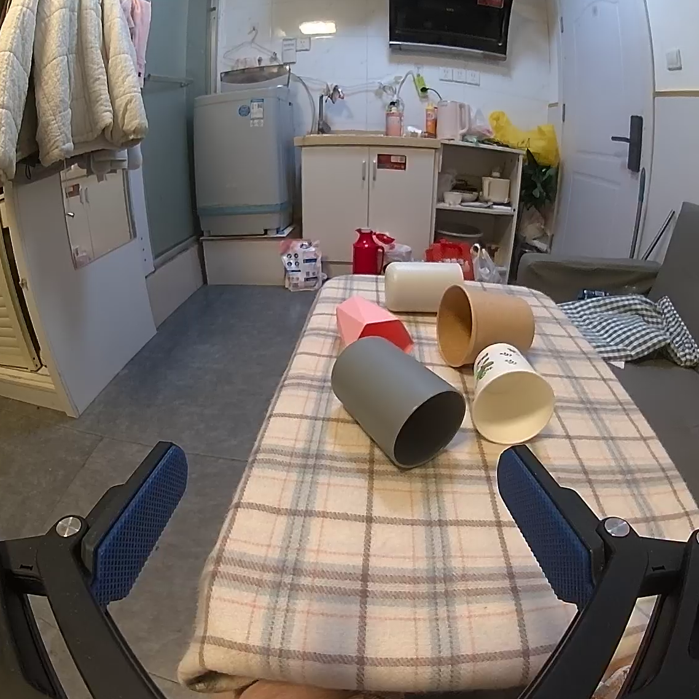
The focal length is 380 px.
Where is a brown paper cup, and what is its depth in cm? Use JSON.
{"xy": [476, 319], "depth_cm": 36.3}
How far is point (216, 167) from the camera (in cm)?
177.6
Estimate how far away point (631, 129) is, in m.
1.065
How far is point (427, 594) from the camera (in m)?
0.186
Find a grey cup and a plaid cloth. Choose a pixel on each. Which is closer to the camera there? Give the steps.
Grey cup: pixel (401, 402), depth ≈ 26.0 cm
Plaid cloth: pixel (349, 571), depth ≈ 20.4 cm
Comparison: 20.4 < 26.0
Closer: plaid cloth
